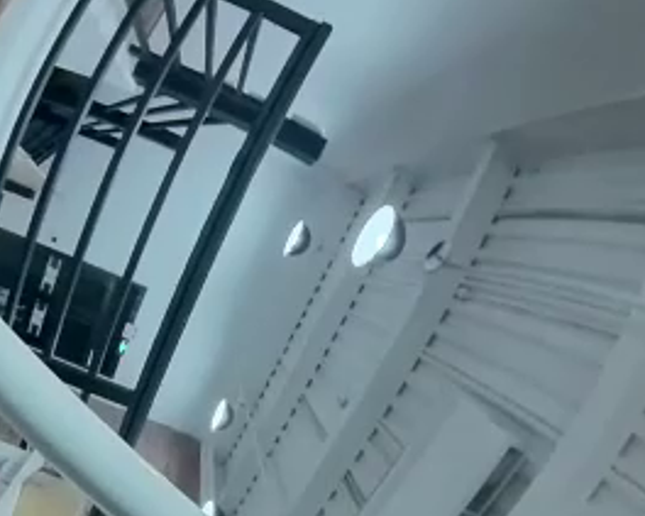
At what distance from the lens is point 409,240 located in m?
4.595

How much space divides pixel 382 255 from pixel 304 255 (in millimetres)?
3645

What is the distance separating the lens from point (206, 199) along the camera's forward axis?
5.754 m

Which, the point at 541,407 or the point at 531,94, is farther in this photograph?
the point at 531,94

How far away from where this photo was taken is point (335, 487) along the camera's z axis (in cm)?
313.5

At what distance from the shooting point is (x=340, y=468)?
3.139 meters

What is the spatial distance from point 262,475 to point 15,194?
557.1 centimetres

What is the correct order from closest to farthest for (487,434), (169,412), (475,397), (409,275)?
(487,434), (475,397), (409,275), (169,412)

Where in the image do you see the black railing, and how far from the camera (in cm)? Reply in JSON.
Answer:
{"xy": [177, 77], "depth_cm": 191.5}

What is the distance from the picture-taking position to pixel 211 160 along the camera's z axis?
5685 millimetres

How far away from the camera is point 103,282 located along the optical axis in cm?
558.5

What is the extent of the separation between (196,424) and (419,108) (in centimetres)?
602.0

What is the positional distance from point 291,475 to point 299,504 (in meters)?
0.977

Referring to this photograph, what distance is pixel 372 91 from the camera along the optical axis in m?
3.680

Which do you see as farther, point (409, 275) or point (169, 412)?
point (169, 412)

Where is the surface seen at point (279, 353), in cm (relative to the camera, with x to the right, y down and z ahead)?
(-74.0, 167.7, 641.8)

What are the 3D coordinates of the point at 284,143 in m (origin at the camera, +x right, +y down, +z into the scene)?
(-0.209, -0.687, 2.268)

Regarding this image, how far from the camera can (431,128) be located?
12.414ft
